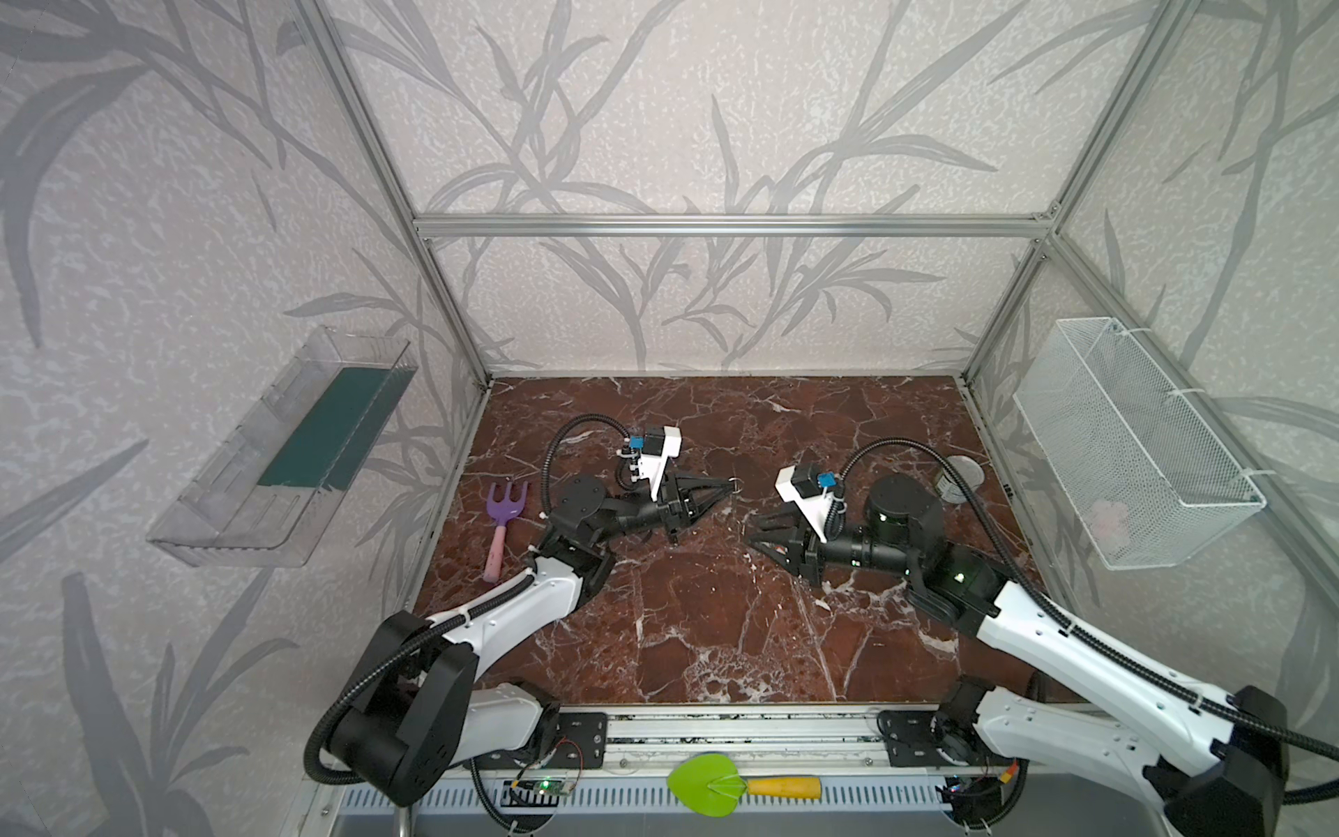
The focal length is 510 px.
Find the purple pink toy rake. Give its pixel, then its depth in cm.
(502, 512), 99.0 cm
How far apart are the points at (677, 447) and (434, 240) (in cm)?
71.5
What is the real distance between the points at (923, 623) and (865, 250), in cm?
70.9
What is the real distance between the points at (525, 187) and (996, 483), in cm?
108.6
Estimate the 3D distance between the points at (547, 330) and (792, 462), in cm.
62.9
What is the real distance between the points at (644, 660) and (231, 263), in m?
0.780
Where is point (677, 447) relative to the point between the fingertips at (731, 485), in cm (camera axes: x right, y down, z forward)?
-7.0, -5.4, -5.4
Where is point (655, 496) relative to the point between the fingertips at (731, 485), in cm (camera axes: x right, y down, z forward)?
-9.8, 1.0, -4.0
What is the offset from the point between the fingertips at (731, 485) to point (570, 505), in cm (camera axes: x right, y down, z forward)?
-19.2, 1.1, -9.6
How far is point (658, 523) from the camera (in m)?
0.670
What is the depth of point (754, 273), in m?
1.074
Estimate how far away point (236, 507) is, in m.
0.626
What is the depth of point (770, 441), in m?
1.115
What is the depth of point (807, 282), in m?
1.096
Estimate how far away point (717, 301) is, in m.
1.129
